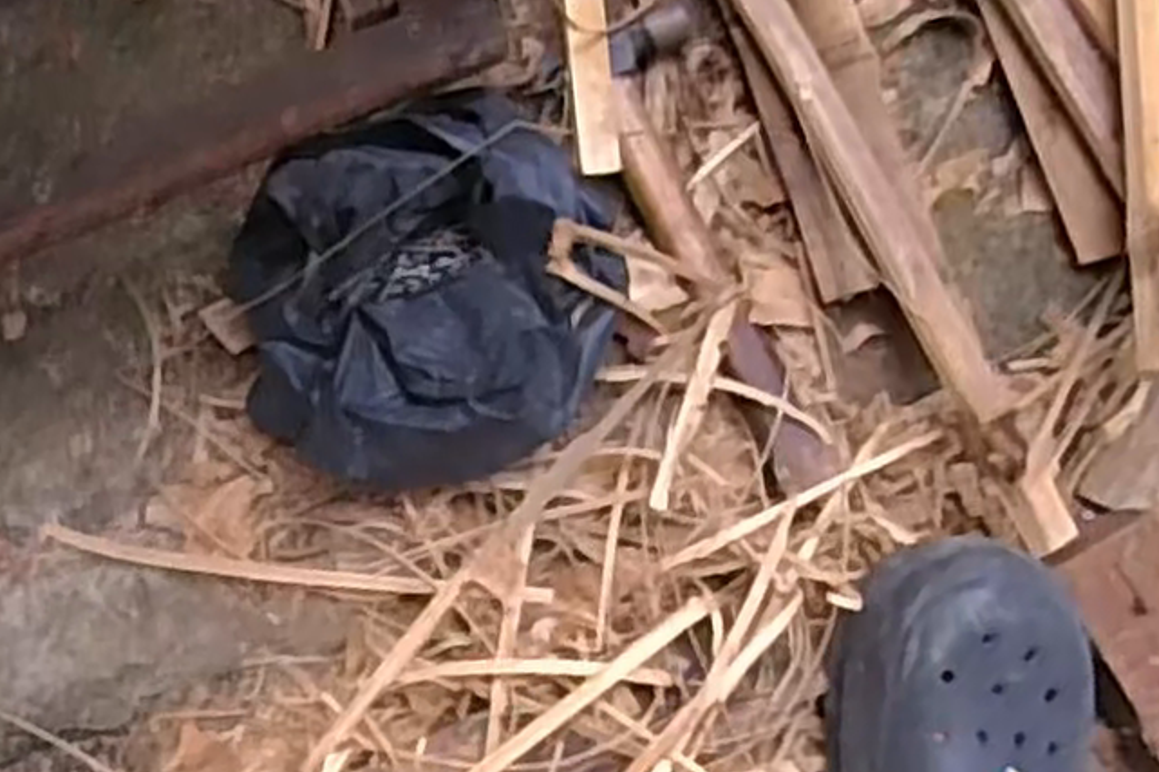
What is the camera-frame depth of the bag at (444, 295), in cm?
59.7
